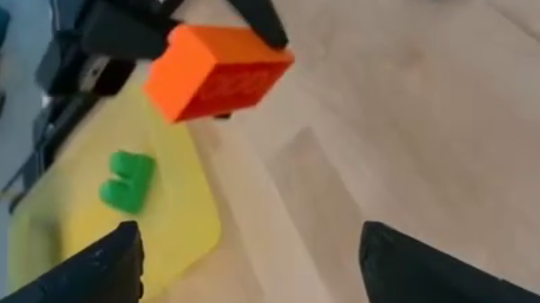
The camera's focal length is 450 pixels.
(1) Would a ruler show the held brick as wider than 2.5 in?
Solution: no
(2) How far does the camera sit from the held brick?
Solution: 6.5 in
